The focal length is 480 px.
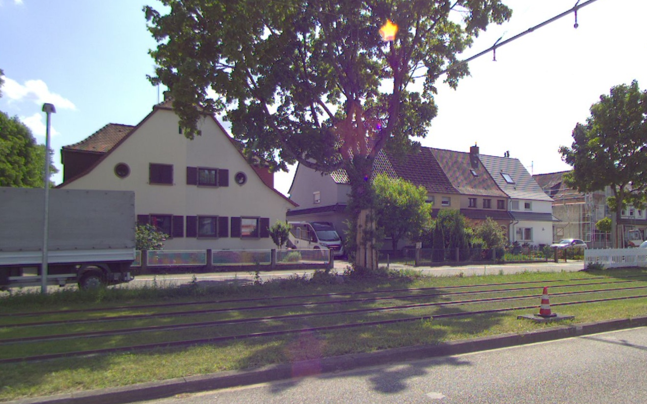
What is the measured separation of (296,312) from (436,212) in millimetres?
26180

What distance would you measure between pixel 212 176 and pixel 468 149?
3076 cm

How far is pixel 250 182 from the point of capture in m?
30.2

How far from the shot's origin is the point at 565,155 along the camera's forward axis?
2654 cm

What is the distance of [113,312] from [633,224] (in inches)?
2480

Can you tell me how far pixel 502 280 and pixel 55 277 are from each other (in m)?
13.7

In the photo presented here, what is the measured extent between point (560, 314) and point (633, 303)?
321 centimetres

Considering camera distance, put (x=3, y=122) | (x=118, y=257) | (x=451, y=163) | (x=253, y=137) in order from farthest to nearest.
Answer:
1. (x=451, y=163)
2. (x=3, y=122)
3. (x=253, y=137)
4. (x=118, y=257)

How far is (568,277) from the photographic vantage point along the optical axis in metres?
17.2

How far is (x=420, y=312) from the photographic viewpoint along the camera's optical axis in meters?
9.19

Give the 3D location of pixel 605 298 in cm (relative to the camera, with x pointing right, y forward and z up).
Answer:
(681, 1111, -223)

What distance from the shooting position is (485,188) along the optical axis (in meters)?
45.9

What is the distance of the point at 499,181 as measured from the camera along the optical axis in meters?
48.4

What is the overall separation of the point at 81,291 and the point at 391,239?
89.1ft

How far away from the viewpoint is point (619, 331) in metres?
7.49

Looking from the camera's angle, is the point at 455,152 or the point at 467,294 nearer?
the point at 467,294

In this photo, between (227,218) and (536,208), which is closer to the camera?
(227,218)

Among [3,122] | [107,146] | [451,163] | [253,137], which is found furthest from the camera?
[451,163]

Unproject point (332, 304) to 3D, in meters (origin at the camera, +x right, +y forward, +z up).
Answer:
(0.21, 10.77, -2.24)

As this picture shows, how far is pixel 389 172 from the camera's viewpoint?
1634 inches

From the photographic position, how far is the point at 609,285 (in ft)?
46.9

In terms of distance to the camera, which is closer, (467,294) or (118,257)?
(467,294)

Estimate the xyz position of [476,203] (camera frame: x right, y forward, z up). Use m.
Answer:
(14.44, 44.65, -0.19)
